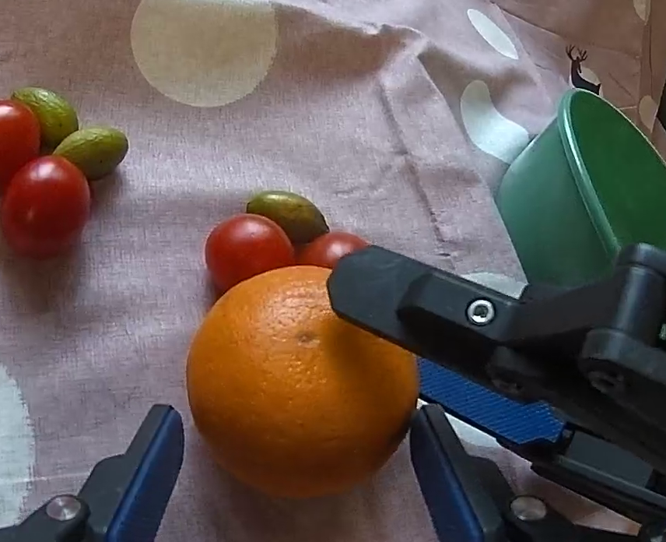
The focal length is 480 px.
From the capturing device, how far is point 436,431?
0.330 ft

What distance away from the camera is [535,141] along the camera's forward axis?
8.99 inches

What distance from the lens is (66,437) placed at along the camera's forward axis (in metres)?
0.113

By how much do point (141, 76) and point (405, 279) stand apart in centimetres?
14.2

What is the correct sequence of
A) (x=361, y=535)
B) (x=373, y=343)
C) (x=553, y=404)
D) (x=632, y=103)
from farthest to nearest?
(x=632, y=103) > (x=361, y=535) > (x=373, y=343) > (x=553, y=404)

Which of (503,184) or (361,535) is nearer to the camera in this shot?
(361,535)

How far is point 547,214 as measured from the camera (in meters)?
0.196

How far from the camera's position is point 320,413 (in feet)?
0.334

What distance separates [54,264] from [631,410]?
15.3cm

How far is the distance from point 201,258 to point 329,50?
0.414 ft

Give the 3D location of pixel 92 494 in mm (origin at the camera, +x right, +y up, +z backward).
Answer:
(-46, -43, -76)

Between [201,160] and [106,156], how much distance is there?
0.133ft

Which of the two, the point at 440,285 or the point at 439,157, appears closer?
the point at 440,285

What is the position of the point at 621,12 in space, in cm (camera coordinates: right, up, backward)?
(39.0, 34.9, -48.4)

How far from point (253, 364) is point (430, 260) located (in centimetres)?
10.6

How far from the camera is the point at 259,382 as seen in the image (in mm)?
104

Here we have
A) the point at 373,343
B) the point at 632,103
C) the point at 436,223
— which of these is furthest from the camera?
the point at 632,103

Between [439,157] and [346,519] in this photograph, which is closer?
[346,519]

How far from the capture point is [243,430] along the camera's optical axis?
0.337 feet

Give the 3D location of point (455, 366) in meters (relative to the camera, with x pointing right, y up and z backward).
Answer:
(0.024, -0.018, -0.090)

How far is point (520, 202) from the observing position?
0.219 meters

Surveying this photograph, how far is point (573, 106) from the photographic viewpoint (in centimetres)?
23.1

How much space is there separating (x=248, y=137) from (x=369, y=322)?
12.2 centimetres
